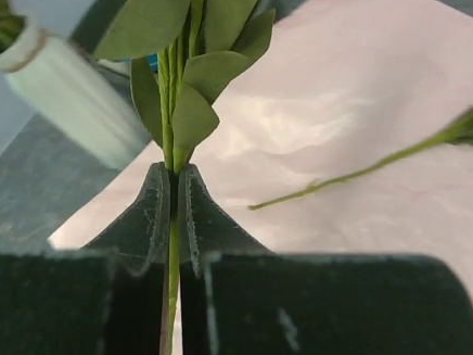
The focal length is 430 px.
**Question:** If you covered the right half of this photo with your hand, would most of the vase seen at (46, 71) still be visible?
**Answer:** yes

**Question:** Which way, right or left, should the vase be pushed, as seen from the camera, to bring it to the middle of the picture?
**Answer:** right

